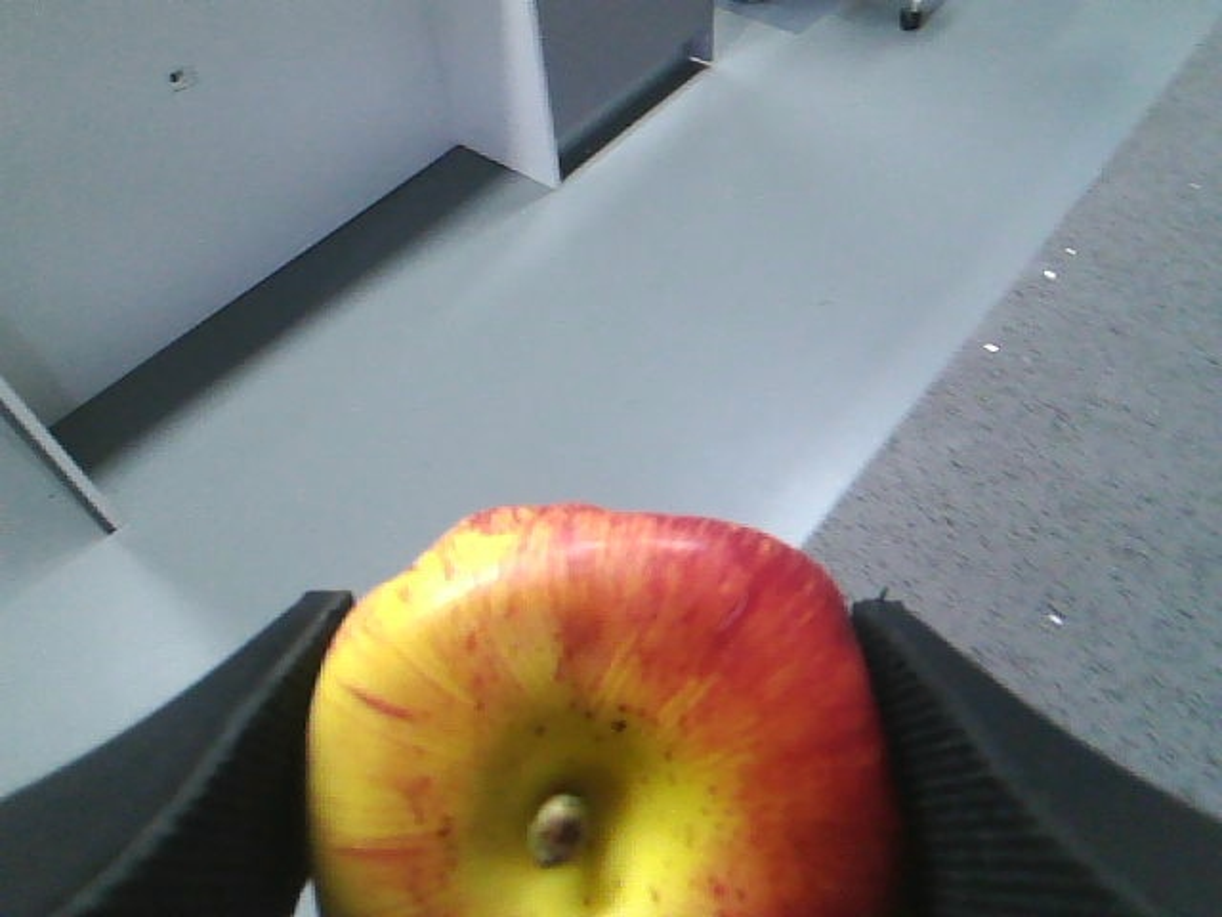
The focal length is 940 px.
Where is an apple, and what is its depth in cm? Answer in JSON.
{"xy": [596, 711], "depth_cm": 9.3}
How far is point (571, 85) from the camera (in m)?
2.022
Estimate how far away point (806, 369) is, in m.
1.727
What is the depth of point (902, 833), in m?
0.091
